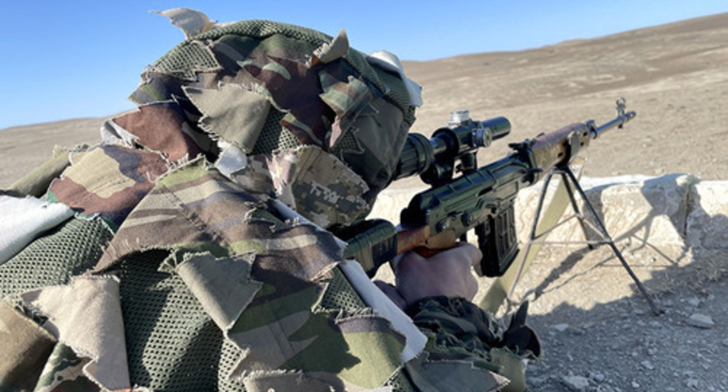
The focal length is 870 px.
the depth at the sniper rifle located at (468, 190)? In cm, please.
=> 156.8 centimetres
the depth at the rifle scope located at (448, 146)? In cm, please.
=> 151.1 centimetres
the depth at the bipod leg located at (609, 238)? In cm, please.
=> 193.3 centimetres
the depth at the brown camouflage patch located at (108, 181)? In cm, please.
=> 103.0 centimetres
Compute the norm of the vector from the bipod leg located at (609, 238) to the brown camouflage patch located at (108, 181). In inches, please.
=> 48.9 inches
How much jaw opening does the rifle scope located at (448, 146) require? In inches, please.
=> 3.2 inches
